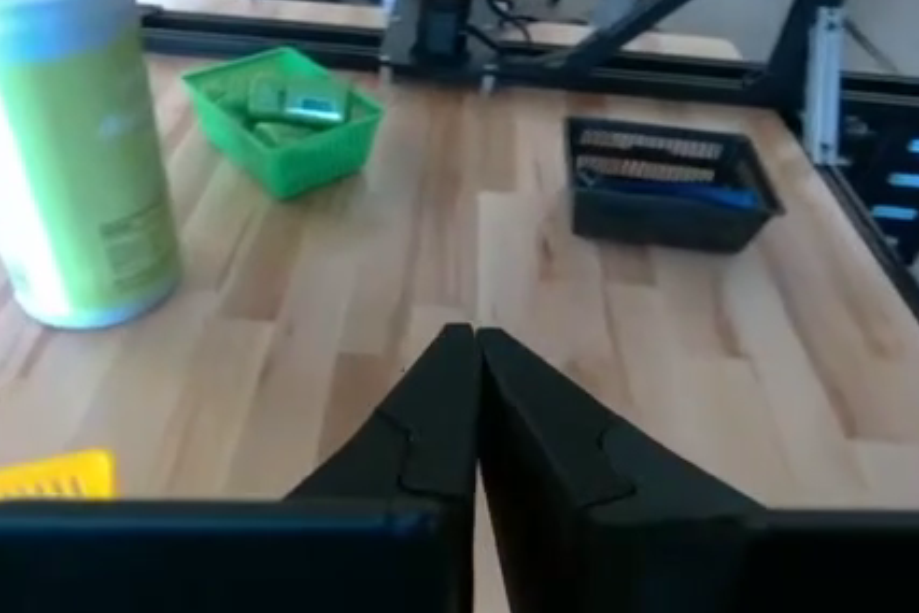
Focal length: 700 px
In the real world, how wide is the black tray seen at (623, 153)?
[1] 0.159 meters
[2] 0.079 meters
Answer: 1
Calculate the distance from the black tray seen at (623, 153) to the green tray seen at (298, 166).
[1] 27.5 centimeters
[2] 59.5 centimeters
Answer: 1
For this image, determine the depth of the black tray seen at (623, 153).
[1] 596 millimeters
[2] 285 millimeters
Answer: 1
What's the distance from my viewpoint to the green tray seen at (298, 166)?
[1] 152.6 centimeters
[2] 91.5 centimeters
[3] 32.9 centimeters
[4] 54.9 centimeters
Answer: 4
